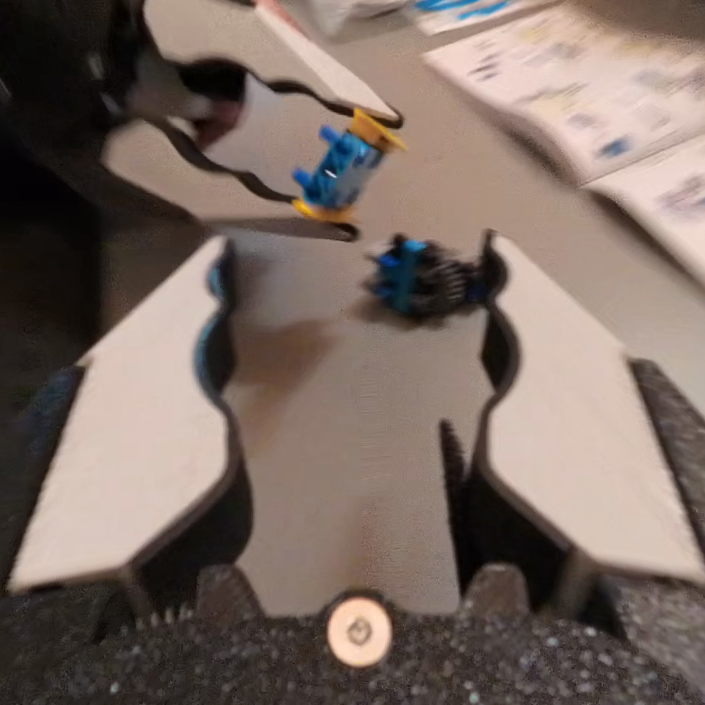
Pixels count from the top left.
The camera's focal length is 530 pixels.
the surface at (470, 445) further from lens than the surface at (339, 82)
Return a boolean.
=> true
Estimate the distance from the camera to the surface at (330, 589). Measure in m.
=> Maybe 0.202 m.
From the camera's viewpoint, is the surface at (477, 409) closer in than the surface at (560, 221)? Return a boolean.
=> true
